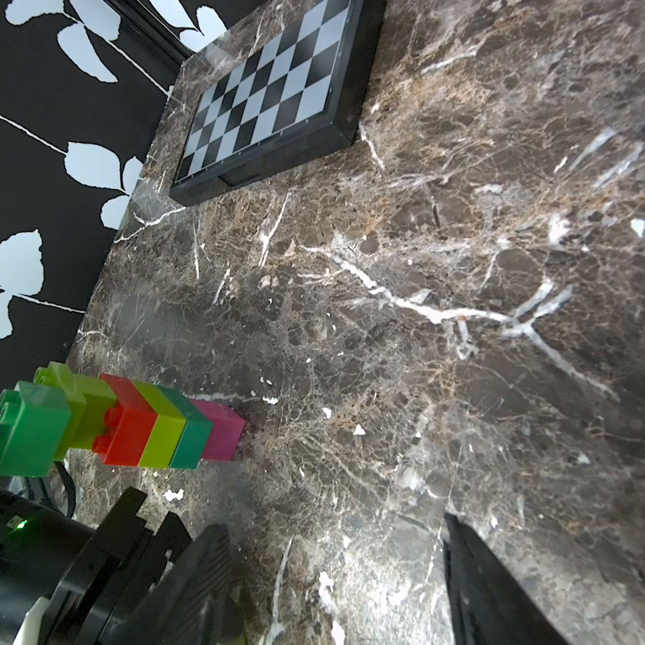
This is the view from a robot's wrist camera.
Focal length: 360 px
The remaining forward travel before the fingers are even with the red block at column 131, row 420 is 10.3 centimeters.
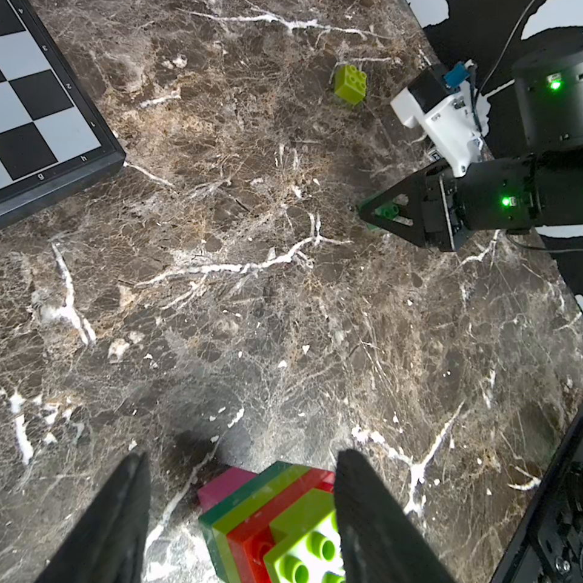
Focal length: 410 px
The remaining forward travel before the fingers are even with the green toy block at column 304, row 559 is 3.5 centimeters.
